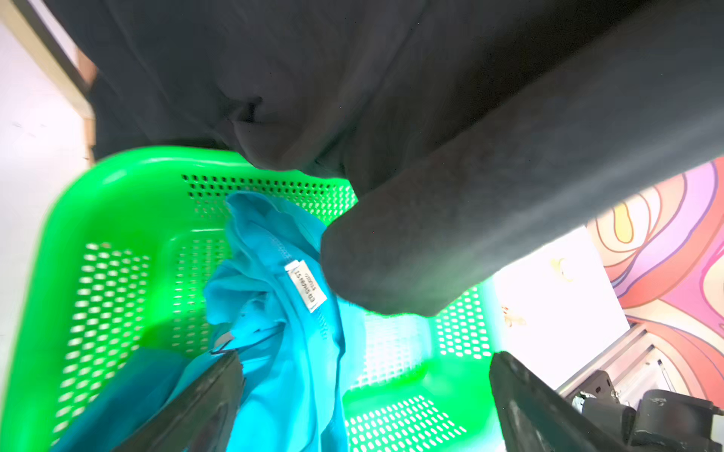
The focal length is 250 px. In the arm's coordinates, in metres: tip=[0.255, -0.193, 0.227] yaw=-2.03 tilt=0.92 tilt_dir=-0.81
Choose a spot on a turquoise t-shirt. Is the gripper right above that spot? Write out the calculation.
Turquoise t-shirt: at (282, 312)
Where the gripper would land: (307, 348)
Gap right in the image ≈ -0.018 m
Gap up in the image ≈ 0.022 m
Image right, in the arm's axes = (cos(yaw), sin(yaw)) = (cos(-2.03), sin(-2.03)) = (-0.443, -0.896)
Image up, in the arm's axes = (-sin(yaw), cos(yaw)) = (0.896, -0.443)
Move = gap right × image right + gap up × image up = -0.018 × (-0.443, -0.896) + 0.022 × (0.896, -0.443) = (0.028, 0.006) m
Target = tip + move = (0.255, -0.193) + (0.028, 0.006) = (0.283, -0.187) m
Length of the move = √(0.028² + 0.006²) = 0.029 m
Lined up (within 0.02 m)? 0.029 ≥ 0.02, so no
